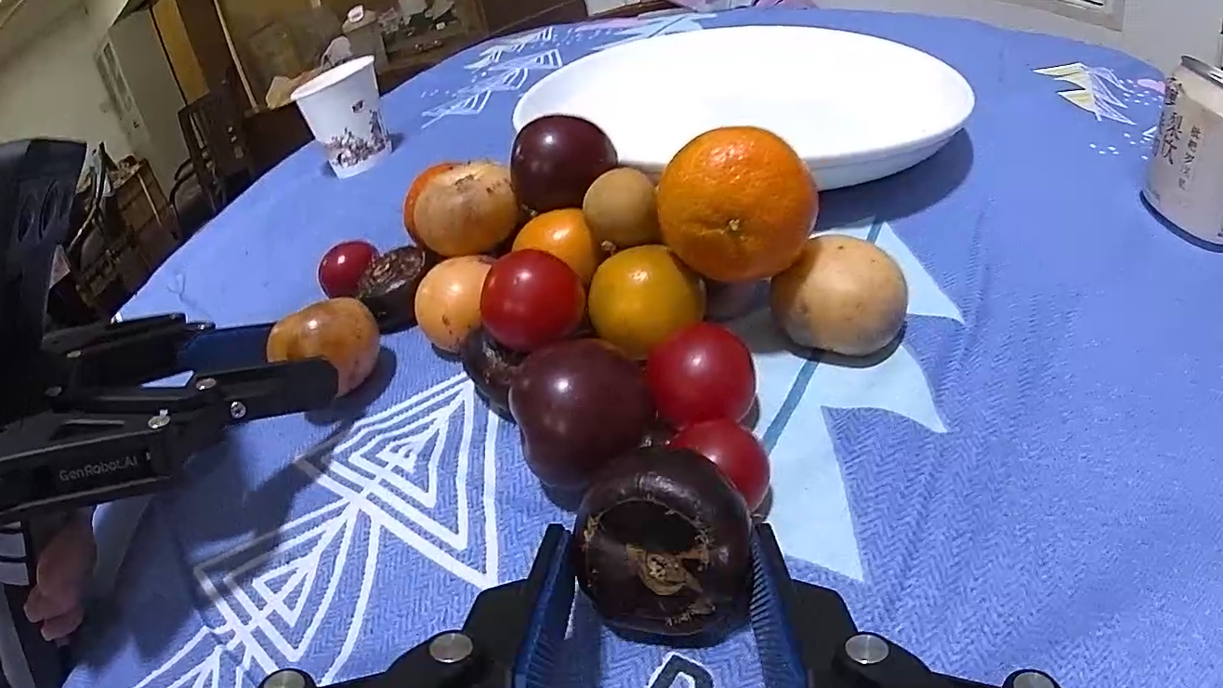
Query: I need the width of the big orange at pixel (738,200). Report lengths in cm.
Result: 4.6
